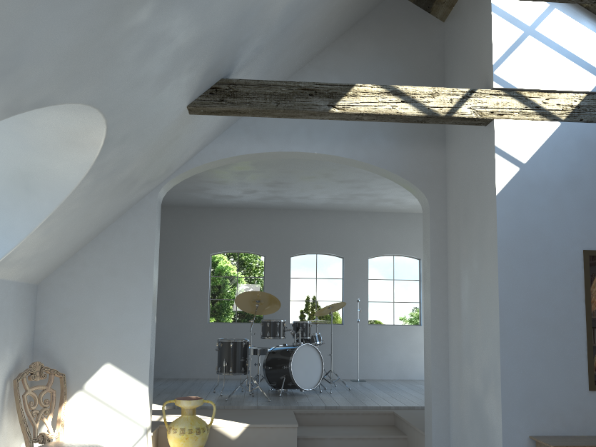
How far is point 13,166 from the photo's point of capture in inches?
172

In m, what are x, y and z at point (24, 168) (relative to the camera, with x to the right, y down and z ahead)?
(-1.87, -0.37, 4.38)

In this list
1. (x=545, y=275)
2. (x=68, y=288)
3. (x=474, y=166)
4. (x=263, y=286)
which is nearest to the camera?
(x=545, y=275)

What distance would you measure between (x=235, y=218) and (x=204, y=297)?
1473 mm

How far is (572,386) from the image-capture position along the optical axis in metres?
4.61

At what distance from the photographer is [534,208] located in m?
4.80

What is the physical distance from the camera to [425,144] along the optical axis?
20.2 ft

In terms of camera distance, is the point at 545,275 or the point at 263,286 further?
the point at 263,286

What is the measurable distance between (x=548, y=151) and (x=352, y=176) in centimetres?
384

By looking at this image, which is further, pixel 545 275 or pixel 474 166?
pixel 474 166

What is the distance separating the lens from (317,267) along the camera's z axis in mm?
11195

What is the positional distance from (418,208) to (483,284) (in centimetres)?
601

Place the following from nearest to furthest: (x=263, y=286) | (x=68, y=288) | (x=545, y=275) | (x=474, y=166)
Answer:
(x=545, y=275) < (x=474, y=166) < (x=68, y=288) < (x=263, y=286)

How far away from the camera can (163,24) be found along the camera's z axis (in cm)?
348

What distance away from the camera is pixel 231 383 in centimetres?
989

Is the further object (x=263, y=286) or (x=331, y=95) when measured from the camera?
(x=263, y=286)

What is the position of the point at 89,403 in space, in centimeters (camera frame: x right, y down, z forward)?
(-184, 159, 560)

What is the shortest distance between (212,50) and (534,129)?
2526 mm

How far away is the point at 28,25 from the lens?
2.66 m

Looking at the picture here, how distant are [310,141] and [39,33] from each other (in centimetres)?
354

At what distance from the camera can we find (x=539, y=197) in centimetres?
481

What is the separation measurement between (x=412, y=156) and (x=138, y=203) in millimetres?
2634

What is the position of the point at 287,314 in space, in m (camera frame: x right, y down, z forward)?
(-0.18, 1.58, 10.93)
